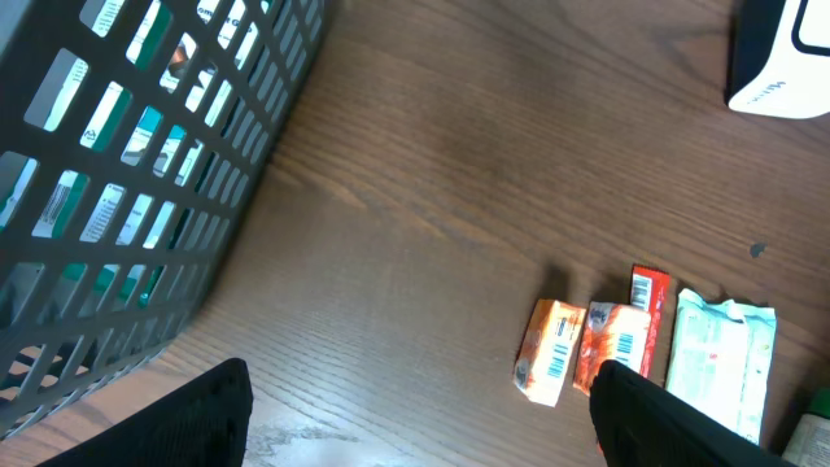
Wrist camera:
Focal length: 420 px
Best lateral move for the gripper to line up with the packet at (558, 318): right.
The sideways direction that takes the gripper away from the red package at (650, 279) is left.
